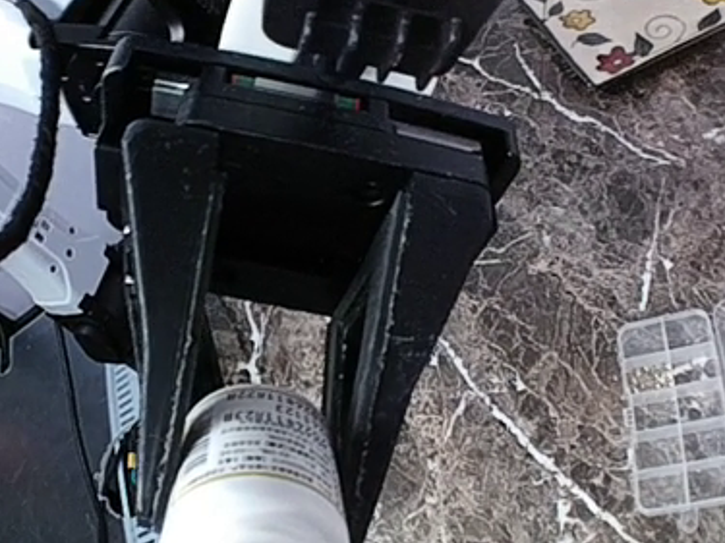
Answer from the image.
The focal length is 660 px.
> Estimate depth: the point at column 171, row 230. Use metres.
about 0.123 metres
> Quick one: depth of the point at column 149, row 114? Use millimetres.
about 146 millimetres
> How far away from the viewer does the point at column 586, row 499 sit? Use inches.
about 15.4 inches
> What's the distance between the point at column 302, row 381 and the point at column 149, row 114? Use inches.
about 16.2 inches
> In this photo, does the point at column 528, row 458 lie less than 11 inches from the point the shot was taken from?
no
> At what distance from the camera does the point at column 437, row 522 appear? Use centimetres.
about 42.4 centimetres
